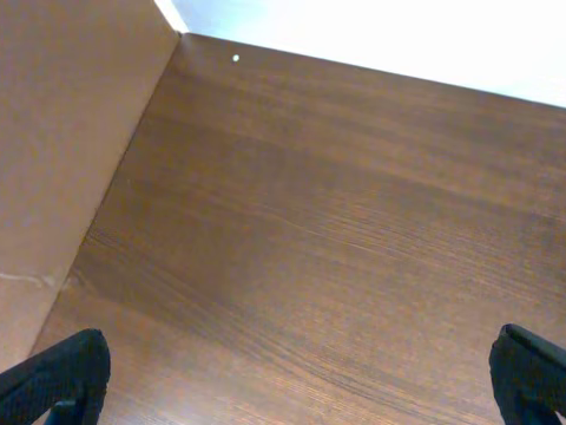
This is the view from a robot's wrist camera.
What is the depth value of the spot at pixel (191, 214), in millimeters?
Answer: 544 millimeters
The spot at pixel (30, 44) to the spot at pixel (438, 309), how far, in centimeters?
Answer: 53.6 centimeters
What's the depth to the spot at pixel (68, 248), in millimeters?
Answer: 555 millimeters
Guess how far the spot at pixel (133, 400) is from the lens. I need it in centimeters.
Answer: 49.1 centimeters
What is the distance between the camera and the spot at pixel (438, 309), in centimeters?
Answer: 43.7 centimeters
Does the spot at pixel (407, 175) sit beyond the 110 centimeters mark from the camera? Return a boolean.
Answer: false
